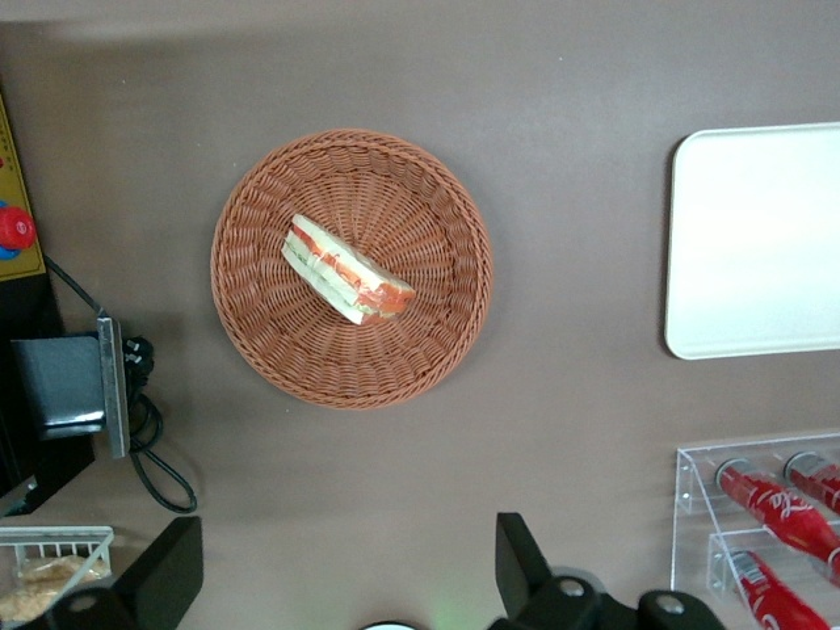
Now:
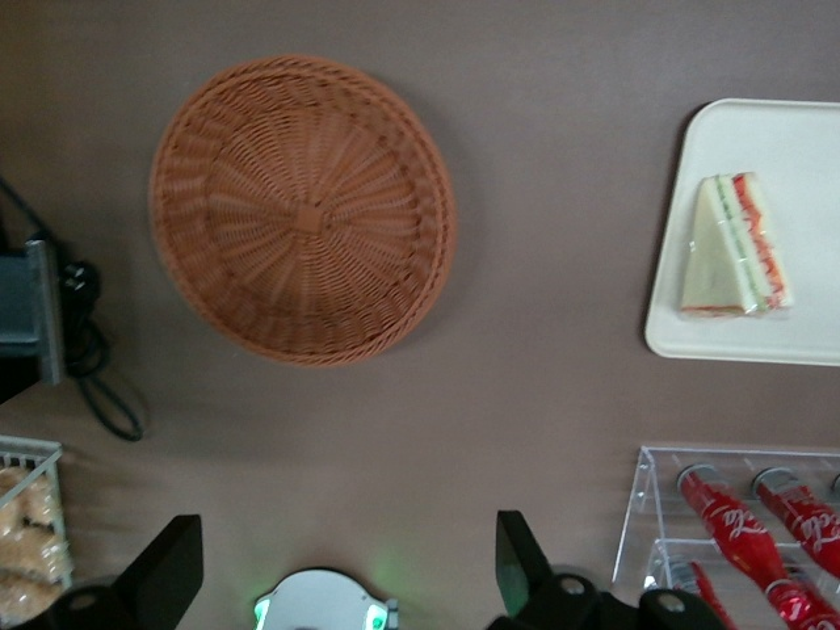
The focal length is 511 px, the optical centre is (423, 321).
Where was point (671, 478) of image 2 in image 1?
[709, 477]
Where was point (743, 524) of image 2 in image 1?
[790, 503]
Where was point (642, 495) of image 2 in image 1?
[687, 496]
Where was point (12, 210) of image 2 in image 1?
[70, 296]
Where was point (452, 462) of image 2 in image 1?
[503, 490]
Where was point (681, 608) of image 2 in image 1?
on the gripper
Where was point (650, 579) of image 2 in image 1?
[712, 577]
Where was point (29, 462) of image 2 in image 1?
[81, 550]
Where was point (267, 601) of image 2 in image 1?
out of view
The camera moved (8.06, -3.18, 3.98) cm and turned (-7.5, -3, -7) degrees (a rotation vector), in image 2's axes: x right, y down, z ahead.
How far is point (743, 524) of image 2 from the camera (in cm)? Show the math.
Match in image 1: (790, 503)
Lens distortion: small
With the camera's turn undone = (790, 503) rotated by (7.5, 3, 7) degrees = (794, 480)
Parallax in x = 794 − 743 = 51 px
Pixels from centre = 794 − 423 = 371 px
Depth = (focal length × move right − pixels from centre × move ahead) / parallax = (511 × 8.06 − 371 × 3.98) / 51 = (4118.66 − 1476.58) / 51 = 2642.08 / 51 = 51.8 cm
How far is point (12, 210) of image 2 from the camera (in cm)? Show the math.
Match in image 1: (70, 296)
Lens distortion: small
With the camera's turn undone = (70, 296) rotated by (7.5, 3, 7) degrees = (111, 189)
Parallax in x = 111 − 12 = 99 px
Pixels from centre = 111 − 423 = -312 px
Depth = (focal length × move right − pixels from centre × move ahead) / parallax = (511 × 8.06 − (-312) × 3.98) / 99 = (4118.66 − (-1241.76)) / 99 = 5360.42 / 99 = 54.1 cm
